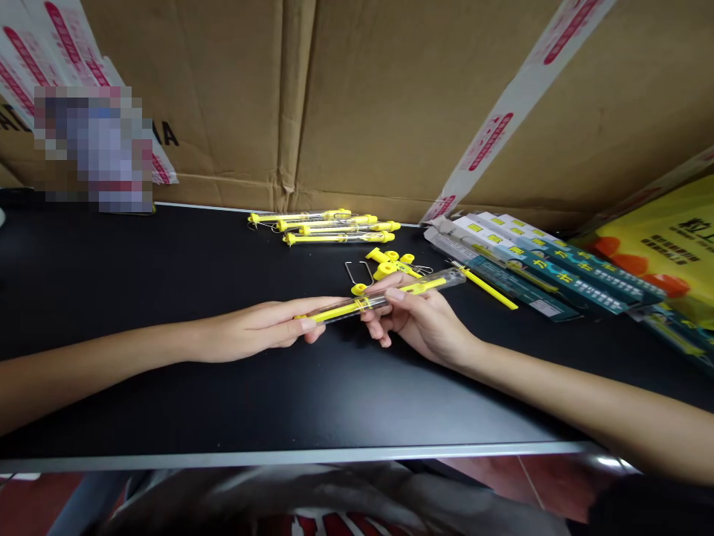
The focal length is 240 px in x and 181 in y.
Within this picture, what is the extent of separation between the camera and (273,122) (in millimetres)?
278

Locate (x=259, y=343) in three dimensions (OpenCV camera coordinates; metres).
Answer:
(-0.074, 0.076, 0.172)

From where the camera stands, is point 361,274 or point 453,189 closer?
point 361,274

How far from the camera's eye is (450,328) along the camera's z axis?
0.735 ft

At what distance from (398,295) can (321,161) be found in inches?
10.63

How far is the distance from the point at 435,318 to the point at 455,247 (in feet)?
0.779

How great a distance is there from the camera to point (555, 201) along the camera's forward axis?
482 mm

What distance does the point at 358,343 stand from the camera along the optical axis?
0.262 metres

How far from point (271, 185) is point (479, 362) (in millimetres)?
374

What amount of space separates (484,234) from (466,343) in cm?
22.1

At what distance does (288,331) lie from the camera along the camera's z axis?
18.6 cm

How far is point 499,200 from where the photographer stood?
45.7 centimetres

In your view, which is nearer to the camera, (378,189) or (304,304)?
(304,304)

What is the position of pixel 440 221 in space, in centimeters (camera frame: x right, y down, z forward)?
(12.3, -9.3, 41.1)

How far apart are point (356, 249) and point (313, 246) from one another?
6.8 centimetres

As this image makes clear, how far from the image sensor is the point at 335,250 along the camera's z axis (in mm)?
363

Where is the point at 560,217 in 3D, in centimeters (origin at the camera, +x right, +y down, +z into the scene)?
(35.0, -11.6, 52.3)

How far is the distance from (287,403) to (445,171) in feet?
1.477

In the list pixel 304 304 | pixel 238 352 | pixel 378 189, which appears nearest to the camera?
pixel 238 352

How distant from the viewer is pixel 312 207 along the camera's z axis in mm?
400

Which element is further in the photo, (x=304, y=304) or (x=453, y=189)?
(x=453, y=189)

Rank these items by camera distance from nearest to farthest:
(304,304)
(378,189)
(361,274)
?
(304,304) < (361,274) < (378,189)

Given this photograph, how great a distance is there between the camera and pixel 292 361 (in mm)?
247
